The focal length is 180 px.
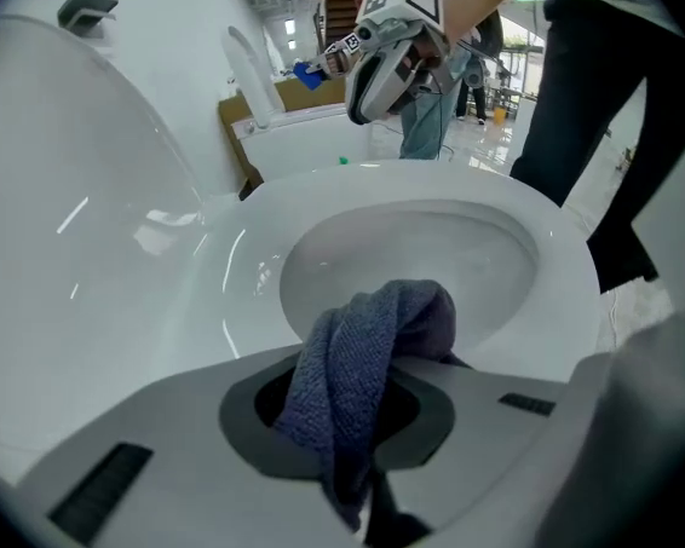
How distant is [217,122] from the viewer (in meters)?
0.713

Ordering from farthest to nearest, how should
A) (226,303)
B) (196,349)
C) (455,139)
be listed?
(455,139)
(226,303)
(196,349)

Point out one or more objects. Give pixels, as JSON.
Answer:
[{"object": "cloth", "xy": [362, 351]}]

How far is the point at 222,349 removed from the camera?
120mm

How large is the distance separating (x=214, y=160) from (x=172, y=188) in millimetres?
865

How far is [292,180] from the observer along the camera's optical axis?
244 millimetres

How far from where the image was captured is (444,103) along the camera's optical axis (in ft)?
1.509

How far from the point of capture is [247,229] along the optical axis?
0.649 ft

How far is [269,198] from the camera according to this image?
0.223 m

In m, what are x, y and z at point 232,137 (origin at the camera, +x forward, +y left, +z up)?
(0.864, 0.700, 0.871)

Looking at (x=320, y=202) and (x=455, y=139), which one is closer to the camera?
(x=320, y=202)

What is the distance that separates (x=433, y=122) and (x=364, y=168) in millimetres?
611

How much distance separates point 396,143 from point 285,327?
1991mm

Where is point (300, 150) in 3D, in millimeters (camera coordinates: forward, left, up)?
(733, 193, 581)

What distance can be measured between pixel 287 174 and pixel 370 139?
1.530 feet

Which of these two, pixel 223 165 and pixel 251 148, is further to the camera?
pixel 223 165

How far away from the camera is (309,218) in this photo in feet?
0.759

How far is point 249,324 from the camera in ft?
0.463
